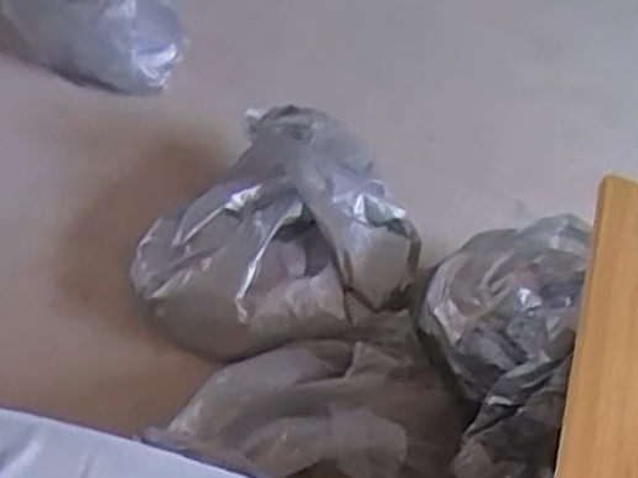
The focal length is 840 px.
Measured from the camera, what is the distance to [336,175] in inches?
57.60

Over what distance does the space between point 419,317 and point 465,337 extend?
0.117 meters

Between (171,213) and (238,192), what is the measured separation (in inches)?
5.23

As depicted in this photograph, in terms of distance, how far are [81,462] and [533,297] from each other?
80.6 centimetres

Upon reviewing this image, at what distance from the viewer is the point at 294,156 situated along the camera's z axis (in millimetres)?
1464

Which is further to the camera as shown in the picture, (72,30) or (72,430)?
(72,30)

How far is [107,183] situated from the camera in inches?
62.16

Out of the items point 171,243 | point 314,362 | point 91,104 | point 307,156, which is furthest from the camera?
point 91,104

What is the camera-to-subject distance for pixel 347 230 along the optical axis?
139.9cm

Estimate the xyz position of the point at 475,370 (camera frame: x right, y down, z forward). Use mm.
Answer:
(217, 184, 1183)

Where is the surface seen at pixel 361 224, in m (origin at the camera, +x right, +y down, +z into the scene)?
(0.070, -0.024, 1.401)

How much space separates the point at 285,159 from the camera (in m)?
1.449

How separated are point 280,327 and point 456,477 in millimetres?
361

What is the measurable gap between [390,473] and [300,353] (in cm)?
24.5

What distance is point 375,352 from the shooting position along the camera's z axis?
1.216 m

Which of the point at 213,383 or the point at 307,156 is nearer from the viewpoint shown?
the point at 213,383

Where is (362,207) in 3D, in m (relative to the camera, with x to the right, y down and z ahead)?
(0.075, -0.055, 1.462)

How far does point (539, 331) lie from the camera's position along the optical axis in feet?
3.576

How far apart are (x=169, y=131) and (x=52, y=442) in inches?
43.78

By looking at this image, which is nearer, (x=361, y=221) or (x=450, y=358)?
(x=450, y=358)

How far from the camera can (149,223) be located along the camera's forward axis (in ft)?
4.838

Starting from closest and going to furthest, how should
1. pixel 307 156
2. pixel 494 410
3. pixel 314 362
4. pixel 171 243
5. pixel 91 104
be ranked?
pixel 494 410, pixel 314 362, pixel 171 243, pixel 307 156, pixel 91 104

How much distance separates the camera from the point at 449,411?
113.4 centimetres
